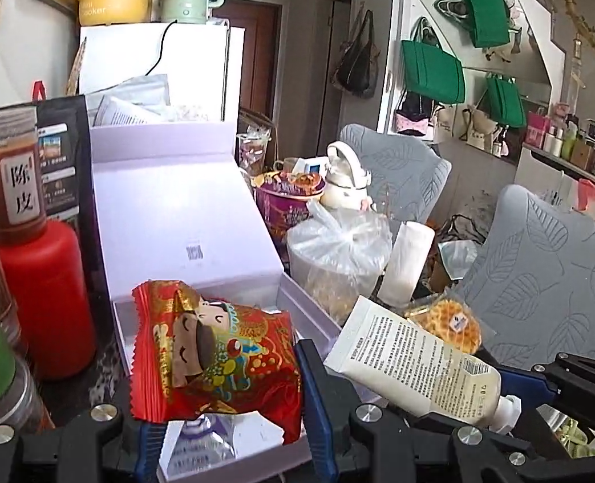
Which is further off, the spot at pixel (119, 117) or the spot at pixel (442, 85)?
The spot at pixel (442, 85)
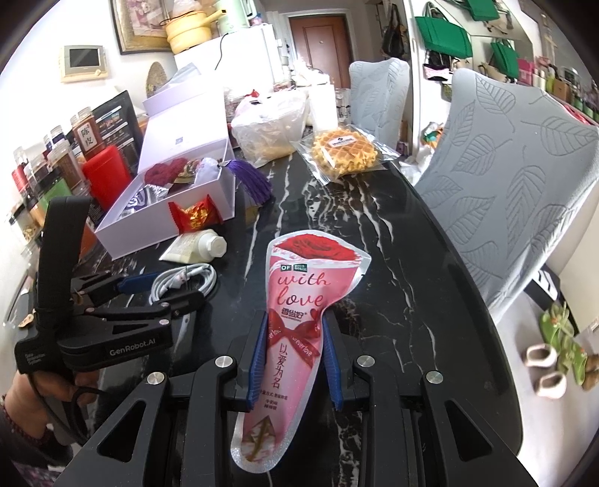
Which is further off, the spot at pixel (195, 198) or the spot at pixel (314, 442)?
The spot at pixel (195, 198)
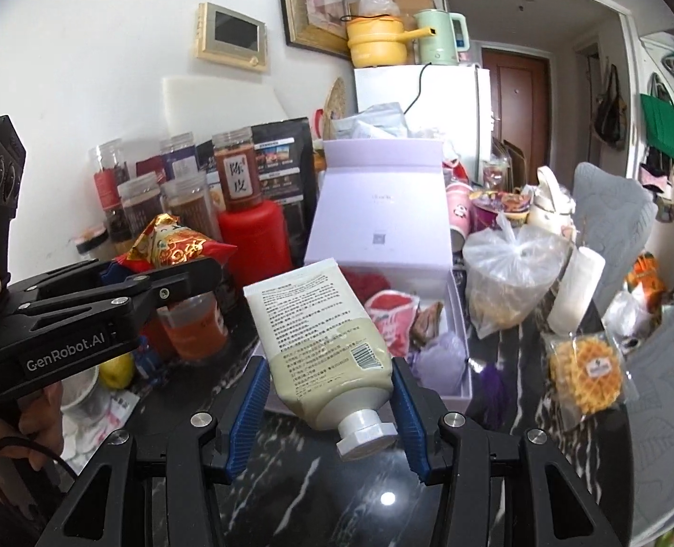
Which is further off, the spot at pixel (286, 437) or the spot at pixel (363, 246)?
The spot at pixel (363, 246)
